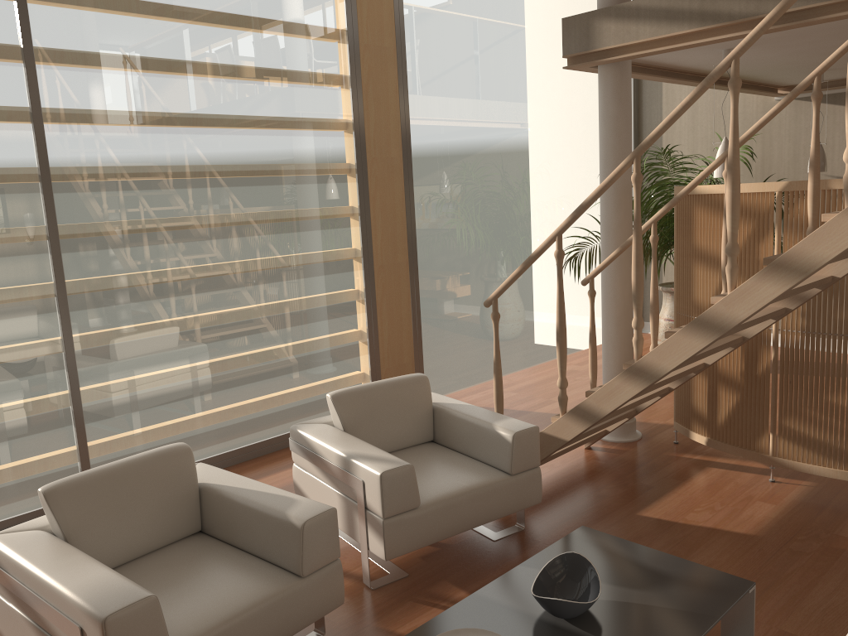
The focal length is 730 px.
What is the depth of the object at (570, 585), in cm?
242.1
